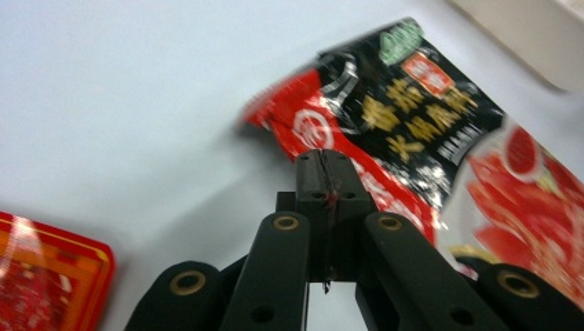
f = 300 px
How far apart are the spot at (367, 79) and the spot at (267, 156) in real space, point to point? Answer in a sentence.
The vector from the spot at (367, 79) to the spot at (267, 156) has a length of 7.7 centimetres.

Tell me the distance from the camera to the spot at (405, 255). Answer in a sentence.
In camera coordinates, the spot at (405, 255) has a depth of 6.1 centimetres.

Distance of the spot at (120, 35) from the lens? Answer in a sentence.
Measured from the camera, the spot at (120, 35) is 19.7 centimetres away.

Okay, the spot at (497, 64) versus the spot at (135, 139): which one's closer to the camera? Answer in a sentence.
Out of the spot at (497, 64) and the spot at (135, 139), closest to the camera is the spot at (135, 139).

Work out how much farther the spot at (236, 29) lies from the camera than the spot at (367, 79) does. Answer in a sentence.
With the spot at (367, 79) set to zero depth, the spot at (236, 29) sits at 3.4 centimetres.

Measure the straight-line distance from the spot at (405, 255) to the spot at (120, 35). Answer in a sentence.
The distance from the spot at (405, 255) to the spot at (120, 35) is 22.0 centimetres.

The spot at (497, 64) to the spot at (236, 29), how far? Answer in a sentence.
The 3D distance between the spot at (497, 64) and the spot at (236, 29) comes to 22.0 centimetres.

How far from the camera would you say the spot at (267, 156) is? Answer in a sentence.
Relative to the camera, the spot at (267, 156) sits at a depth of 18.0 centimetres.

